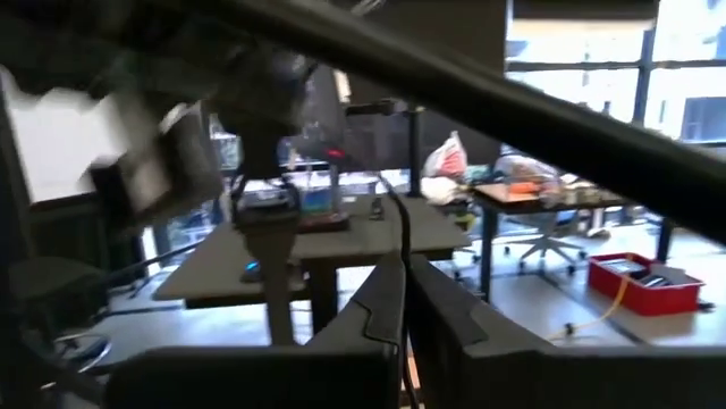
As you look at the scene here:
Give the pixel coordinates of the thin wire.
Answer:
[404,232]

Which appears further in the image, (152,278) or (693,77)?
(693,77)

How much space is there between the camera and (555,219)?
3062mm

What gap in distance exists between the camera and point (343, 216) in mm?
1036

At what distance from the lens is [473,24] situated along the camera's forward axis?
3.137 m

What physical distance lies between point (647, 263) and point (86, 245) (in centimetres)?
390.5

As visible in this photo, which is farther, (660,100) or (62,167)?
(660,100)

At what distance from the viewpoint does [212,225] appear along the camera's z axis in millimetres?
3235

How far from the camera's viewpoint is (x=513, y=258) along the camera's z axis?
330.7 centimetres

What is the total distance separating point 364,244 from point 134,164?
0.784m

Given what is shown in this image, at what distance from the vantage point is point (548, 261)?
10.487 ft

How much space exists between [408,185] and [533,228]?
8.061 feet

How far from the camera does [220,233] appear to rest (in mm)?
1266

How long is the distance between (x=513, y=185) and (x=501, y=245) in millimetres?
1409

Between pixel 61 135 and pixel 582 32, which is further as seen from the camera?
pixel 582 32

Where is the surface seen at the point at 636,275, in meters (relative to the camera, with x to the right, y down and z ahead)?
(1.842, 0.482, 2.500)

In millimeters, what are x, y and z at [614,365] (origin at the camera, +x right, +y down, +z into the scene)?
(23, 15, 34)

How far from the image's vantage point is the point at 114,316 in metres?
2.534
